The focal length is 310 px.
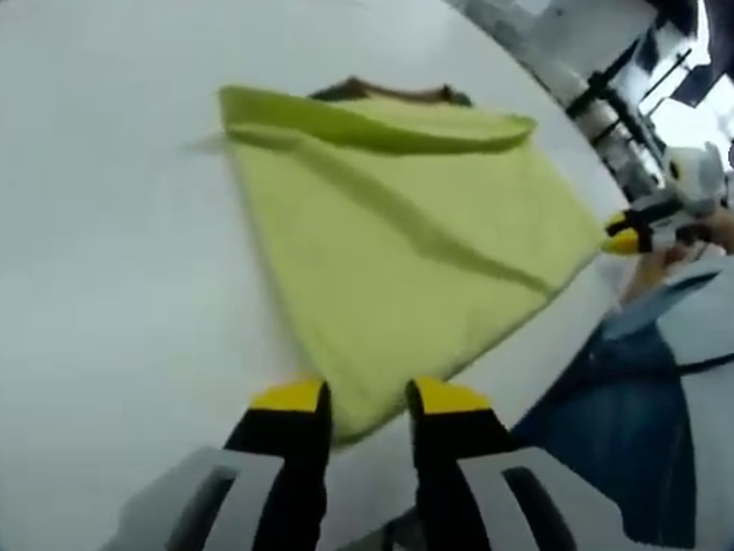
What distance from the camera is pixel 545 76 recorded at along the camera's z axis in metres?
3.204

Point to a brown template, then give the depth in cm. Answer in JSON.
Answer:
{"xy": [391, 93], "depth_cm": 24.6}

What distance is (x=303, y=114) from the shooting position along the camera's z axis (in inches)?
6.45

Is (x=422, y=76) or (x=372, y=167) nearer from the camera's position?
(x=372, y=167)

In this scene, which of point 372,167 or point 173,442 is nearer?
point 173,442

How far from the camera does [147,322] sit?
108 mm

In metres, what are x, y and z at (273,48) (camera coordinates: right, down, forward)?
(-0.087, -0.207, 0.219)

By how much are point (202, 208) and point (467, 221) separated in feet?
0.542

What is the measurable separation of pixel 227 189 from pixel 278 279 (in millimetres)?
59

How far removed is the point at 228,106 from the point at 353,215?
99mm

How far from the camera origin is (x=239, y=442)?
0.071 meters

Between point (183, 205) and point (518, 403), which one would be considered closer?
point (183, 205)

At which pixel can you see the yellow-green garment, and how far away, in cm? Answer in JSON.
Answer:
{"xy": [398, 237], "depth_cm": 17.2}

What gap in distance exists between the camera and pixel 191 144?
0.149m

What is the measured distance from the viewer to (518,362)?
17.7 cm

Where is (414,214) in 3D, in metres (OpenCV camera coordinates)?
(0.029, -0.037, 0.185)

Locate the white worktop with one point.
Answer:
[50,244]

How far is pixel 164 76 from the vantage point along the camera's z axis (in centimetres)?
16.1

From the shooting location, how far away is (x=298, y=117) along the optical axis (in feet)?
0.537

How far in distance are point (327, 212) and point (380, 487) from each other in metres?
0.140
